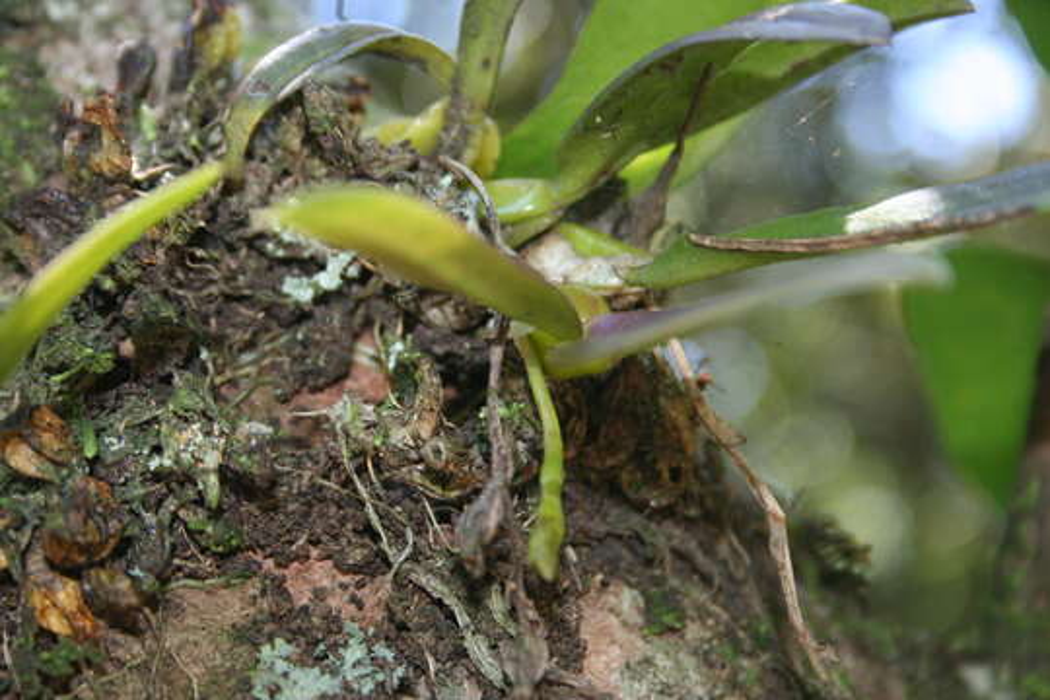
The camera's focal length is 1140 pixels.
**Question:** distance camera the yellow-green leaf @ [426, 249]
**Answer:** Roughly 17.0 cm.

**Question:** Roughly how far is the plant stem @ [549, 471] from the aerial root @ [767, 508] in the actual scene?
**Answer:** 4.9 cm

**Question:** Which object lies further away from the lens, the aerial root @ [767, 508] or the green leaf @ [737, 302]?
**Answer:** I think the aerial root.

**Question:** Find the depth of the plant stem @ [549, 471].
**Answer:** Somewhere near 21.3 cm.

**Question:** How wide should I open the fingers to get around the curled dry leaf @ [57, 599]?
**Answer:** My estimate is 0.9 cm.

**Question:** I'd like to know the width of the yellow-green leaf @ [426, 249].
**Answer:** That'd be about 1.1 cm.

